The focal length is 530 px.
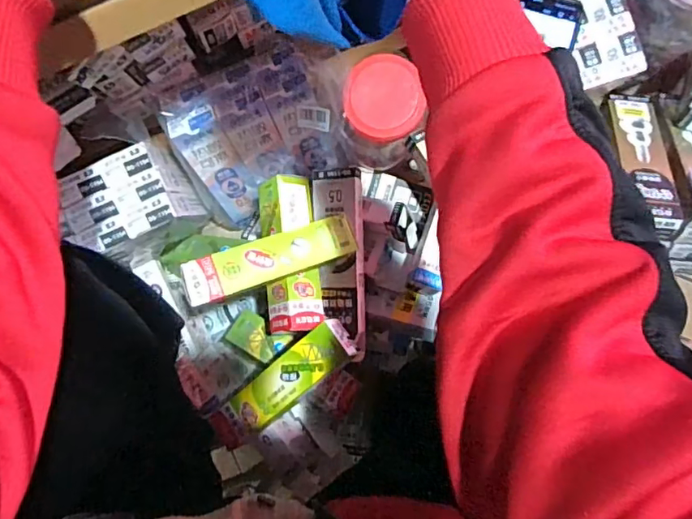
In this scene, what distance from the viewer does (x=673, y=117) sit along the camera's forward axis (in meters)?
0.622

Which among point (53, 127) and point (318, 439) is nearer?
point (53, 127)

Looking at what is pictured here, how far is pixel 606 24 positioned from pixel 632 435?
513 mm

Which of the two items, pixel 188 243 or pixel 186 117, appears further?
pixel 188 243

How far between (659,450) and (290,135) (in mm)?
514

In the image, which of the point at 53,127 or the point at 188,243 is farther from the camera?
the point at 188,243

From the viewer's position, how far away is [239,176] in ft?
2.168

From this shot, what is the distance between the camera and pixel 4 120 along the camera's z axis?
0.888ft

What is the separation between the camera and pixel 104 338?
39.7cm

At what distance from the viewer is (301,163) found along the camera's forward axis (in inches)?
25.85

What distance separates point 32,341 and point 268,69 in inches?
15.77

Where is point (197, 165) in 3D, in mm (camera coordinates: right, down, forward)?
(-174, -110, 622)

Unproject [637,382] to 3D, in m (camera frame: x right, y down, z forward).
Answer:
(0.124, 0.052, 0.226)

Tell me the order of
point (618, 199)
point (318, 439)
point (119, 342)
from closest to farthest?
point (618, 199), point (119, 342), point (318, 439)

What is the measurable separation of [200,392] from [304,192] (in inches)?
10.61

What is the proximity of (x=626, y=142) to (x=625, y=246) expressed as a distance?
41.6 centimetres

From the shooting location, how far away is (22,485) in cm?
27.6

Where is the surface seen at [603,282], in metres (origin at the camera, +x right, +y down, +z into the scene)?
(0.124, 0.011, 0.255)

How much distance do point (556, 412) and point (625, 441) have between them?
0.091 feet

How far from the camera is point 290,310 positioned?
580 millimetres

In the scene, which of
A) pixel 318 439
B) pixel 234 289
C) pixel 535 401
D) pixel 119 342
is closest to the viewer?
pixel 535 401

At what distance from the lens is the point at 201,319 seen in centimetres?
73.1

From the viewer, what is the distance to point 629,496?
0.664 ft
